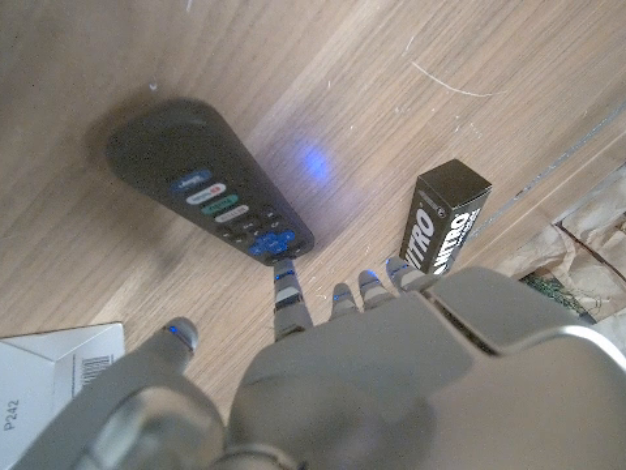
How far does the spot at (389,175) lie from the point of view of this shot?
22.9 centimeters

How far does the spot at (607,109) lie from the point of view of this shot?
32.8 centimeters

How far does the spot at (337,109) lie from the point of view of this shot?
16.7 centimeters

How far does the spot at (455,247) lie from the point of view of this shot?
28.0 centimeters

How far does the spot at (228,247) lie from the point of view of this shot?
20.4 centimeters

